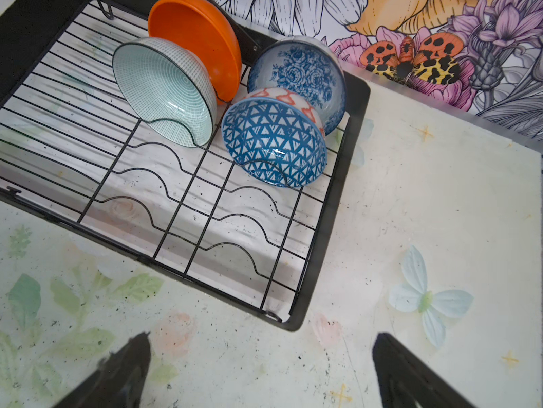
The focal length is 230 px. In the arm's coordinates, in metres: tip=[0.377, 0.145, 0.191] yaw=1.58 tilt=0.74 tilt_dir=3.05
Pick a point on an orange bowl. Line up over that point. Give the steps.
Orange bowl: at (191, 23)
Spot straight below the gripper: (245, 305)
Gap right in the picture ~ -0.065 m
Gap up in the picture ~ 0.275 m
Picture right, in the arm's axes = (cos(yaw), sin(yaw)) = (cos(1.58), sin(1.58)) = (-0.009, 1.000)
Picture up, in the arm's axes = (-sin(yaw), cos(yaw)) = (-1.000, -0.009)
Move = gap right * picture right + gap up * picture up = -0.065 * (-0.009, 1.000) + 0.275 * (-1.000, -0.009) = (-0.274, -0.067) m
Target = tip + move = (0.377, 0.145) + (-0.274, -0.067) = (0.103, 0.078) m
Length of the move = sqrt((-0.274)**2 + (-0.067)**2) = 0.282 m
Lined up before the move (within 0.02 m)? 0.282 >= 0.02, so no
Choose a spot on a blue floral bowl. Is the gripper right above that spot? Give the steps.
Blue floral bowl: at (297, 65)
Spot straight below the gripper: (245, 305)
Gap right in the picture ~ 0.057 m
Gap up in the picture ~ 0.264 m
Picture right, in the arm's axes = (cos(yaw), sin(yaw)) = (cos(1.58), sin(1.58)) = (-0.009, 1.000)
Picture up, in the arm's axes = (-sin(yaw), cos(yaw)) = (-1.000, -0.009)
Move = gap right * picture right + gap up * picture up = 0.057 * (-0.009, 1.000) + 0.264 * (-1.000, -0.009) = (-0.265, 0.055) m
Target = tip + move = (0.377, 0.145) + (-0.265, 0.055) = (0.112, 0.200) m
Length of the move = sqrt((-0.265)**2 + 0.055**2) = 0.271 m
Lined up (within 0.02 m)? 0.271 >= 0.02, so no
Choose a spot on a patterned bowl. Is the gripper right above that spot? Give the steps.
Patterned bowl: at (272, 126)
Spot straight below the gripper: (245, 305)
Gap right in the picture ~ 0.029 m
Gap up in the picture ~ 0.196 m
Picture right, in the arm's axes = (cos(yaw), sin(yaw)) = (cos(1.58), sin(1.58)) = (-0.009, 1.000)
Picture up, in the arm's axes = (-sin(yaw), cos(yaw)) = (-1.000, -0.009)
Move = gap right * picture right + gap up * picture up = 0.029 * (-0.009, 1.000) + 0.196 * (-1.000, -0.009) = (-0.196, 0.027) m
Target = tip + move = (0.377, 0.145) + (-0.196, 0.027) = (0.181, 0.172) m
Length of the move = sqrt((-0.196)**2 + 0.027**2) = 0.198 m
Lined up (within 0.02 m)? 0.198 >= 0.02, so no
